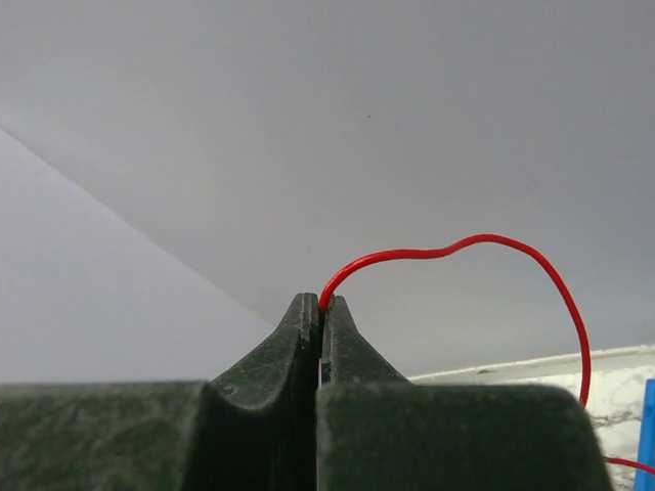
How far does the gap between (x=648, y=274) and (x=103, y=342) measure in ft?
2.70

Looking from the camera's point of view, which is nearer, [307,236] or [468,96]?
[468,96]

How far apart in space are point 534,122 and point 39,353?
0.78m

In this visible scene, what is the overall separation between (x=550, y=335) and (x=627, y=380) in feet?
0.38

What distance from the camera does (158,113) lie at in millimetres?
617

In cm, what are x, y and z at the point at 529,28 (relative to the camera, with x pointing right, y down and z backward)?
(17.4, -18.7, -37.5)

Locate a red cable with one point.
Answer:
(478,238)

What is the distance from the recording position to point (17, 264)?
73.2 centimetres

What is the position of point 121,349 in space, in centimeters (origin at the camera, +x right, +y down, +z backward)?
(-36.1, 18.2, -78.4)

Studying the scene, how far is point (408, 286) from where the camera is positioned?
702 mm

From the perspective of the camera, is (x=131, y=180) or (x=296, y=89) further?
(x=131, y=180)

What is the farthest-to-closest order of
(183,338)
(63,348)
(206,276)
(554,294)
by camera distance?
1. (206,276)
2. (183,338)
3. (63,348)
4. (554,294)

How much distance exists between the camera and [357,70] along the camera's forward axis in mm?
460

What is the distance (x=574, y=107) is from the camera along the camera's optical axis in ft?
1.35

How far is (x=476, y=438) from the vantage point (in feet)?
0.10

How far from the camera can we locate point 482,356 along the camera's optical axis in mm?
768

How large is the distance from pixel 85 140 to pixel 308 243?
401mm

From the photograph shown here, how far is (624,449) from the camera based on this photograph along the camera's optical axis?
1.743ft
